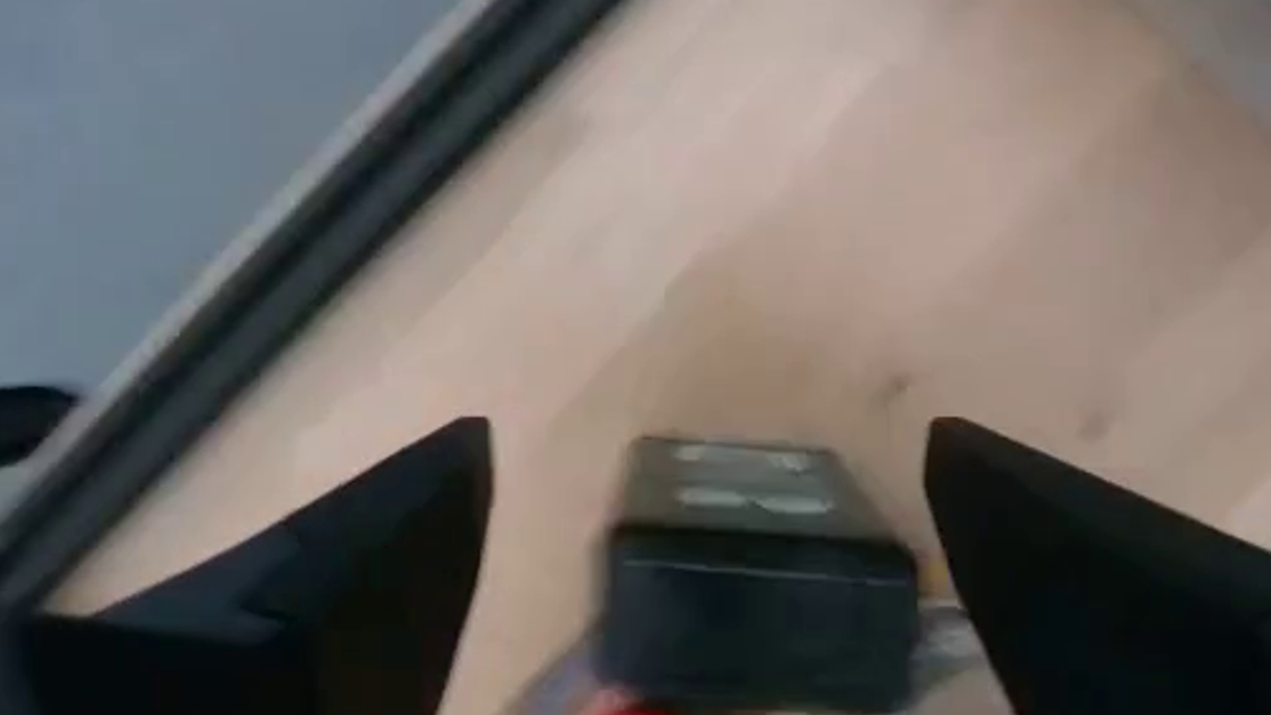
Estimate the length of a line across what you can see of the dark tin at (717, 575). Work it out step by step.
Physical size ≈ 5.1 cm
Opposite edges: (607, 566), (917, 592)
Size in pixels = √((917 − 607)² + (592 − 566)²) = 311 px
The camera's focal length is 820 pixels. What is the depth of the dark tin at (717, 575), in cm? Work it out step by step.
Distance = focal length × physical size ÷ size in pixels = 820 × 5.1 ÷ 311 = 13.4 cm
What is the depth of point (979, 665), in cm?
21.5
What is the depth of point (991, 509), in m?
0.09
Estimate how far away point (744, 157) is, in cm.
21.2
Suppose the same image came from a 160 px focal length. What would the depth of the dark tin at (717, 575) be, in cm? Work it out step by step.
Distance = focal length × physical size ÷ size in pixels = 160 × 5.1 ÷ 311 = 2.6 cm
